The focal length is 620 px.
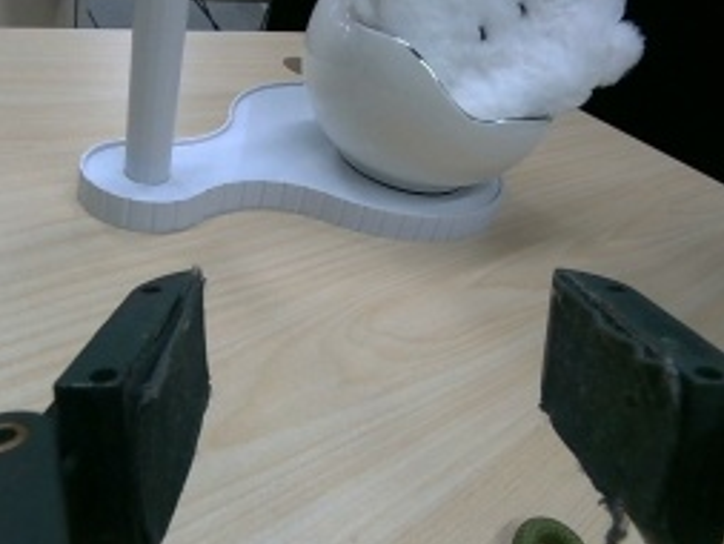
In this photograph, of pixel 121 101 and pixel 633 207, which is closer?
pixel 121 101

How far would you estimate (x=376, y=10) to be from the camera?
0.272m

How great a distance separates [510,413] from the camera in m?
0.234

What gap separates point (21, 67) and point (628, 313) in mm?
383

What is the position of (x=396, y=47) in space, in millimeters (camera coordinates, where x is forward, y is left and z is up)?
(268, -15, 97)

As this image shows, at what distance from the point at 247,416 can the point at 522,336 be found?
135 mm

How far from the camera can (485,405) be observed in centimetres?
23.4

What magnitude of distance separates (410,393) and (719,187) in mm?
433

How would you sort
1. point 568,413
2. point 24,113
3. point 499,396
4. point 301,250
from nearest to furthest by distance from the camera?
point 568,413
point 499,396
point 301,250
point 24,113

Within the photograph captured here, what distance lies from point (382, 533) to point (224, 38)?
438 millimetres

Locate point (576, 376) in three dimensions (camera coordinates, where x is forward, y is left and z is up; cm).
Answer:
(9.3, -3.2, -1.5)

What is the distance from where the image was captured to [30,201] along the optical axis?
0.255 metres

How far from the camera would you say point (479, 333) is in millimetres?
270

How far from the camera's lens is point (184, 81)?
40.7cm

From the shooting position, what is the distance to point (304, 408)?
0.207m

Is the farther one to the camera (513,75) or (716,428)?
(513,75)

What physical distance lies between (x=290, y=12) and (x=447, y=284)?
1.331 meters

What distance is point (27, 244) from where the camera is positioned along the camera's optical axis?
23.2cm

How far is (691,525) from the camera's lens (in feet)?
0.246

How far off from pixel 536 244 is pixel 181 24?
0.221 m

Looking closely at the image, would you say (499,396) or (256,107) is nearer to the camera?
(499,396)

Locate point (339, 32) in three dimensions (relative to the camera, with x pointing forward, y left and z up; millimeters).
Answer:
(283, 11, 109)

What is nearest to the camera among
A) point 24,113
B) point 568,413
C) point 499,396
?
point 568,413
